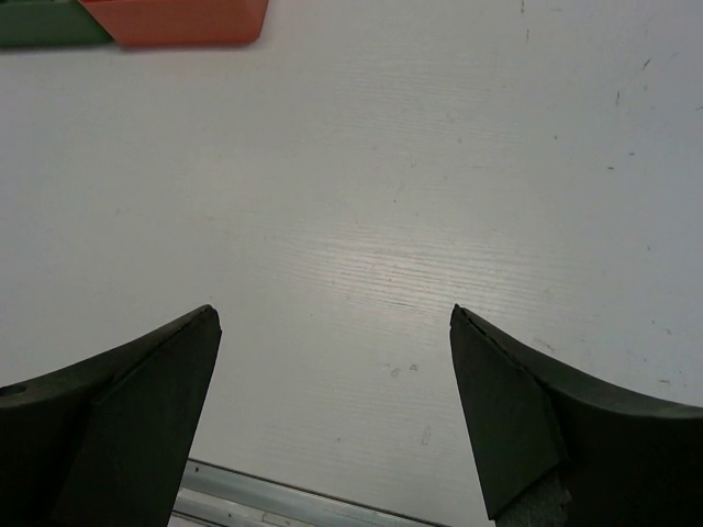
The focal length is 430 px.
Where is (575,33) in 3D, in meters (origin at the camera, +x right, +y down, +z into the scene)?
(0.210, -0.223, 0.400)

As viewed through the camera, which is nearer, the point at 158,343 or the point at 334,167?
the point at 158,343

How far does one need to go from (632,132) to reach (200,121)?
0.406 metres

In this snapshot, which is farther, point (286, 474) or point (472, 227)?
point (472, 227)

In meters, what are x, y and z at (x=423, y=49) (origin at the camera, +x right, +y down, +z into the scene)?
(0.071, -0.218, 0.422)

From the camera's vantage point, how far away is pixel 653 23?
38.9 centimetres

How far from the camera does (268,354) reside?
0.364 metres

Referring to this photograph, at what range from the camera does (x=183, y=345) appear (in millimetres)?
119

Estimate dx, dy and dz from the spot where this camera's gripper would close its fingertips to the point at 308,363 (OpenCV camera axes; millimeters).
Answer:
(-30, 61, 207)

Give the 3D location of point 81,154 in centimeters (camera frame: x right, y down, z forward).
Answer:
(-29.1, -12.5, 45.9)

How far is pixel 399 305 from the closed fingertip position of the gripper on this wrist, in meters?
0.213

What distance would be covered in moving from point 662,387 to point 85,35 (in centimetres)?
66.8

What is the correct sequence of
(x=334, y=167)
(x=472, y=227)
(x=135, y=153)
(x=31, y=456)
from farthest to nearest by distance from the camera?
1. (x=135, y=153)
2. (x=334, y=167)
3. (x=472, y=227)
4. (x=31, y=456)

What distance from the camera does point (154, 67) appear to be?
47.6 cm

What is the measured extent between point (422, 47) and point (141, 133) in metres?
0.305

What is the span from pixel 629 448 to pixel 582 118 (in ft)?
1.295

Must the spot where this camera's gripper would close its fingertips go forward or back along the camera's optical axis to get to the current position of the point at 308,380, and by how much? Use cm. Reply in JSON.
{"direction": "forward", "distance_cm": 20.3}

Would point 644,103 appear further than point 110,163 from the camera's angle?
No

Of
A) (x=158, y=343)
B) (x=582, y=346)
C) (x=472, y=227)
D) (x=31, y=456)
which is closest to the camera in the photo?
(x=31, y=456)

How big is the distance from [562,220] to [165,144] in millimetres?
389

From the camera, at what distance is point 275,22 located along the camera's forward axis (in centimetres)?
46.4

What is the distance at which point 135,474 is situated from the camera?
0.093 metres

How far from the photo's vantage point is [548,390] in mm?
80

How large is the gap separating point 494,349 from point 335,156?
1.083ft

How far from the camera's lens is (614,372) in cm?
31.6

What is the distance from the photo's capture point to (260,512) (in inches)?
13.13

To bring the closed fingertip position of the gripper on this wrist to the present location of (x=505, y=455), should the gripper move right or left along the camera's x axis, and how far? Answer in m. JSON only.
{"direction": "right", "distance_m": 0.041}
